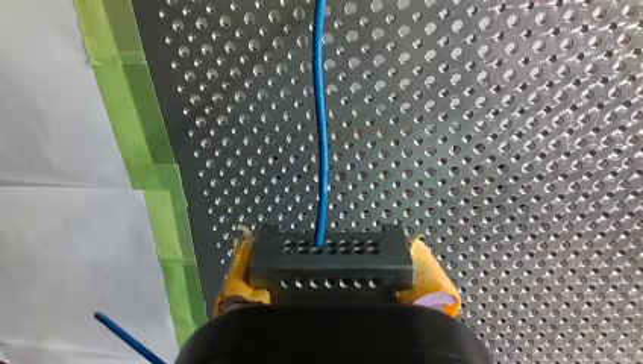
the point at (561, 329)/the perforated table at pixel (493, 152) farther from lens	The point at (561, 329).
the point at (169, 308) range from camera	51.4 cm.
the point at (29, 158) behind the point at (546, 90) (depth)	8.4 cm.
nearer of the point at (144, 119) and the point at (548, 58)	The point at (548, 58).
